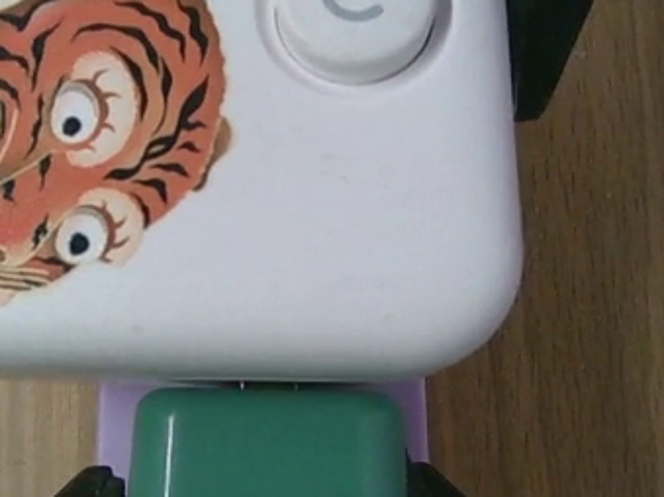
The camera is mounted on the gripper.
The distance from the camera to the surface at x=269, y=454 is 7.0 cm.
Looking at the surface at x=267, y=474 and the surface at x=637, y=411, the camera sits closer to the surface at x=267, y=474.
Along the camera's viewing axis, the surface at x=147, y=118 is 5.8 cm out.
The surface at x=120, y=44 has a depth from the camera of 5.9 cm.
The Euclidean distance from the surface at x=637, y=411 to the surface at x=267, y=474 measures 9.5 cm.
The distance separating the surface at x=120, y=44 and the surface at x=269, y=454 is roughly 3.9 cm.
